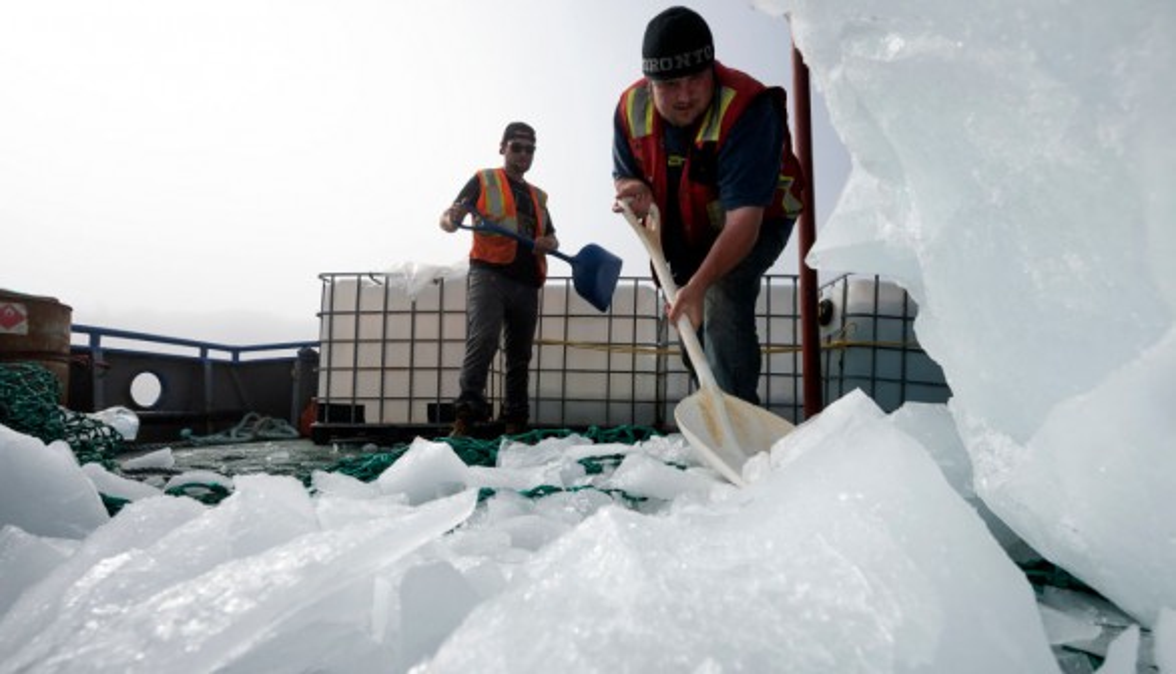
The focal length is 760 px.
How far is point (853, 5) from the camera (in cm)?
115.3
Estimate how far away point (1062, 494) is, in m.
1.044
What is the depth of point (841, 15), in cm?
116.2
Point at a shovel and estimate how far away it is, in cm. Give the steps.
Location: (709, 404)
Edge pixels: (625, 201), (745, 484)
Span in the image = √((745 − 625)² + (484 − 201)²) = 307 px
Actual span ≈ 81.8 cm
Distance from the camera = focal length × actual span ÷ span in the image = 760 × 81.8 ÷ 307 = 202.5 cm
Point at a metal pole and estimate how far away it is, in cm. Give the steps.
Location: (805, 239)
Edge pixels: (793, 43), (809, 416)
Span in the image = √((809 − 793)² + (416 − 43)²) = 373 px
Actual span ≈ 161.0 cm
Distance from the camera = focal length × actual span ÷ span in the image = 760 × 161.0 ÷ 373 = 328.0 cm
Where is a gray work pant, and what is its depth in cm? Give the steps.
Location: (484, 338)
Edge pixels: (484, 416), (500, 273)
Span in the image = √((500 − 484)² + (416 − 273)²) = 144 px
Actual span ≈ 74.1 cm
Distance from the camera = focal length × actual span ÷ span in the image = 760 × 74.1 ÷ 144 = 391.1 cm
